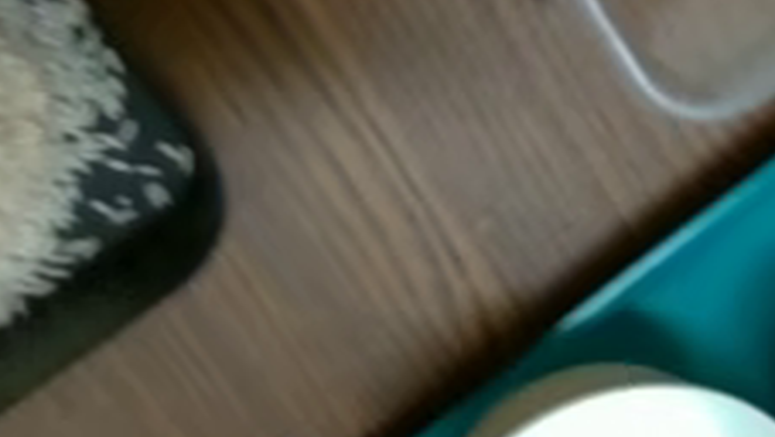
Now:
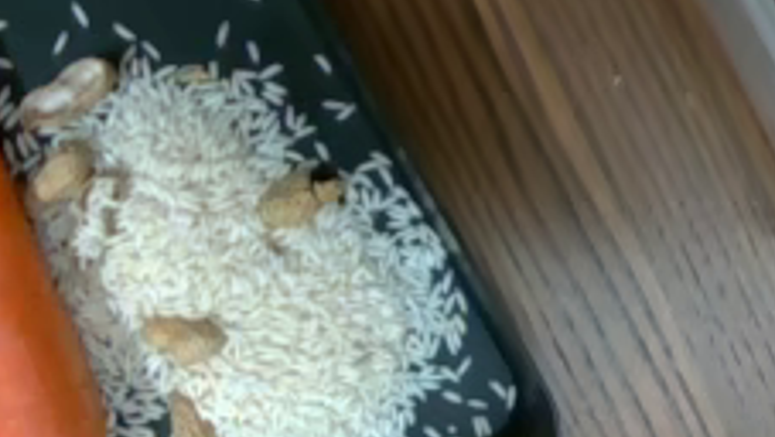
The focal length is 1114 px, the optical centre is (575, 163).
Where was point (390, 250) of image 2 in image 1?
[20, 9]
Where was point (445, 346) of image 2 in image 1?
[102, 111]
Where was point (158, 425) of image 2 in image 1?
out of view
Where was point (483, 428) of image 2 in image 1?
[159, 196]
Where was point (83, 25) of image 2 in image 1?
out of view
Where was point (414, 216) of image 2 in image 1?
out of view
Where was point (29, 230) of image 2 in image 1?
out of view
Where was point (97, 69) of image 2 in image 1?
out of view
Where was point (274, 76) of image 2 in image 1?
out of view
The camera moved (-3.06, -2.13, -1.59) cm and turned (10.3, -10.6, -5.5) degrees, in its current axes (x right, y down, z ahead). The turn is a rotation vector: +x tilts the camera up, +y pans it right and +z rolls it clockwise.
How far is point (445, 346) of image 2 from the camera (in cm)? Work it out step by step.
Match in image 1: (102, 111)
Lens distortion: small
Without the rotation = (102, 111) rotated by (-10.3, 10.6, 5.5) degrees = (326, 276)
Disparity in x = 326 − 445 = -119 px
Pixels from centre = 326 − 575 = -249 px
Depth = (focal length × move right − pixels from centre × move ahead) ÷ disparity = (1114 × (-3.06) − (-249) × (-1.59)) ÷ (-119) = (-3408.84 − 395.91) ÷ (-119) = -3804.75 ÷ (-119) = 32.0 cm
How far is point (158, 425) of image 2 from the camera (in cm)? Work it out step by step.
Match in image 1: out of view, so can't triangulate
Depth by eye ≈ 30.7 cm
